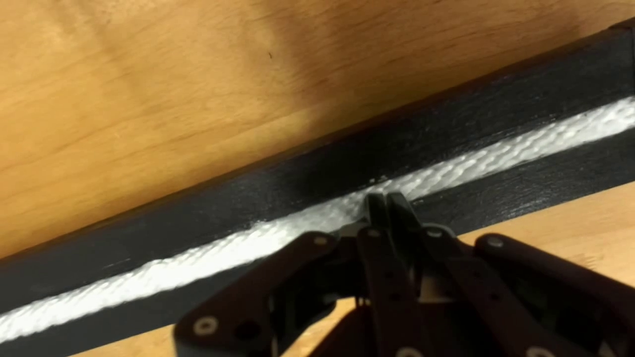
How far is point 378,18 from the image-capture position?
0.613ft

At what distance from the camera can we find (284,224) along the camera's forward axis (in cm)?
17.6

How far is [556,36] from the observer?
18.7cm

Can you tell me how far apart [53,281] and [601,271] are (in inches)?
13.31

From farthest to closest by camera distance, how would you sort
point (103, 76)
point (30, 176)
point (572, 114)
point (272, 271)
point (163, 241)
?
point (30, 176), point (103, 76), point (163, 241), point (572, 114), point (272, 271)

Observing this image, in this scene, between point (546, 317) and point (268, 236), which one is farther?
point (268, 236)

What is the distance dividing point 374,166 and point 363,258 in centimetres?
6.3

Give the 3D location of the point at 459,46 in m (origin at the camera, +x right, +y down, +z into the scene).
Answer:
(0.073, -0.070, 0.191)

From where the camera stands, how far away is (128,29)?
7.59 inches

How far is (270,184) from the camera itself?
0.551ft

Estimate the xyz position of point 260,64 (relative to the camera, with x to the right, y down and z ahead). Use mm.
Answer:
(-32, -63, 198)

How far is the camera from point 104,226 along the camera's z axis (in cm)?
18.3

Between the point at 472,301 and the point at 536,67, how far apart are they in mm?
106

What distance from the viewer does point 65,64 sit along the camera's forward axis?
0.661ft

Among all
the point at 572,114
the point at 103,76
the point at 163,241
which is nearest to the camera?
the point at 572,114

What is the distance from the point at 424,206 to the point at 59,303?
202 mm

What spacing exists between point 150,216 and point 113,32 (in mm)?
102

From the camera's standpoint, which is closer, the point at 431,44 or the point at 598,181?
the point at 598,181

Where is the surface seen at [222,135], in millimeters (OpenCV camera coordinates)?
(-57, -27, 215)

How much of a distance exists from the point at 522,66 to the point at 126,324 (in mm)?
238

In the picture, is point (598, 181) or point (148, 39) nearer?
point (598, 181)

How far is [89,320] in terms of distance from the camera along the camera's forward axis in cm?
20.4

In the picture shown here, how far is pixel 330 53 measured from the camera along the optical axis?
19.5 centimetres
